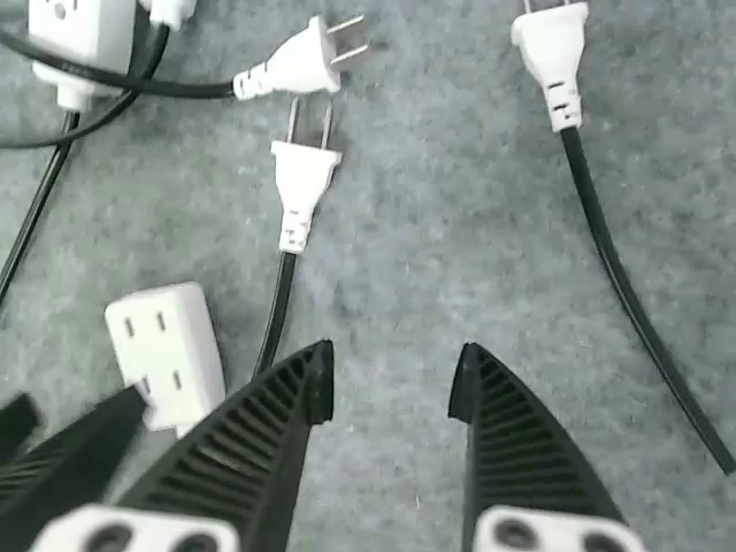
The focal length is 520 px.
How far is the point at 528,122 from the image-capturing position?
18.5 cm

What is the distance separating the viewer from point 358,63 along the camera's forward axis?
0.626ft

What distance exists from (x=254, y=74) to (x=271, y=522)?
0.16 m

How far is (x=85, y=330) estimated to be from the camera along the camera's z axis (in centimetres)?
21.0

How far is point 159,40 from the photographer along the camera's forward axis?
0.18 metres

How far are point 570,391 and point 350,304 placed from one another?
0.285 feet

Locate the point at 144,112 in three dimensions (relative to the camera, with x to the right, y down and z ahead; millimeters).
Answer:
(-91, -64, 201)

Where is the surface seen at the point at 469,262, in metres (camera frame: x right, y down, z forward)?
(0.033, -0.005, 0.190)

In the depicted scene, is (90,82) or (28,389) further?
(28,389)

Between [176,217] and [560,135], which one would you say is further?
[176,217]

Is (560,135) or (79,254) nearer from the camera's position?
(560,135)

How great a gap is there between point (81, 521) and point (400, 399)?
135 millimetres

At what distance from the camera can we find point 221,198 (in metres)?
0.20

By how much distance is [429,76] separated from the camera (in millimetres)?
188

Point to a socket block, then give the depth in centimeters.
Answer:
[82,41], 17.8 centimeters

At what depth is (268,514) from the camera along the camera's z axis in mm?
81

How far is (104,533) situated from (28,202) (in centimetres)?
18.5

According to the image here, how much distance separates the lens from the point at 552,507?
0.263ft
